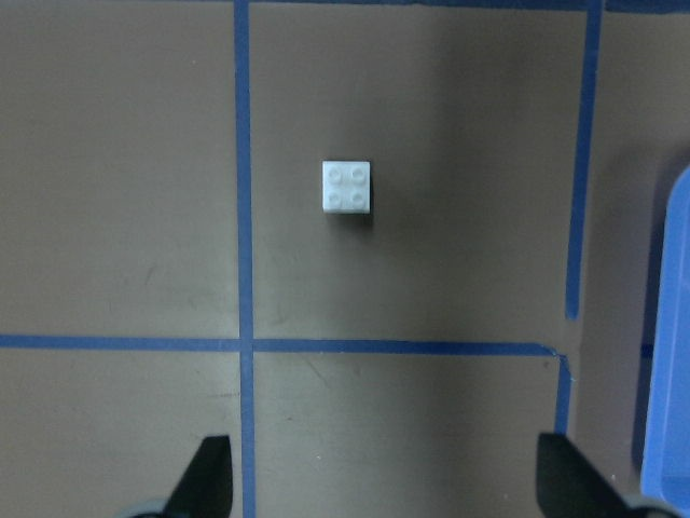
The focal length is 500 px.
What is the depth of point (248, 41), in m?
0.35
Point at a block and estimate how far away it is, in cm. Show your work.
Position in the image: (346, 178)
Endpoints: (346, 161), (346, 213)
Size in the image = 213 - 161 = 52 px
Real size: about 3.5 cm
Distance from the camera = focal length * real size / size in the image = 500 * 3.5 / 52 = 33.7 cm
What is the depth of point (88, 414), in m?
0.39
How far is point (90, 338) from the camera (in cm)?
37.7
